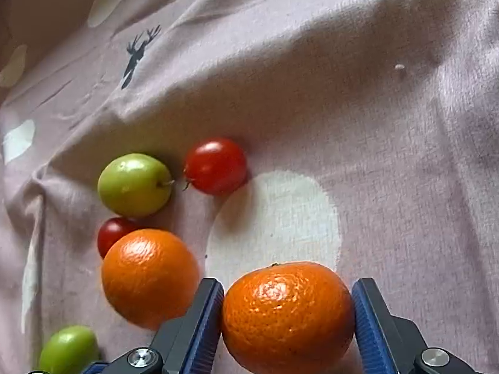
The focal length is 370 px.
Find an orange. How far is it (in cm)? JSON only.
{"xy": [289, 316], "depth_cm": 9.8}
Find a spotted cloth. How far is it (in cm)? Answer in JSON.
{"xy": [440, 0], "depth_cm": 13.0}
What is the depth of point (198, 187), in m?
0.170
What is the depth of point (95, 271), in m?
0.207
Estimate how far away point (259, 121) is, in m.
0.173
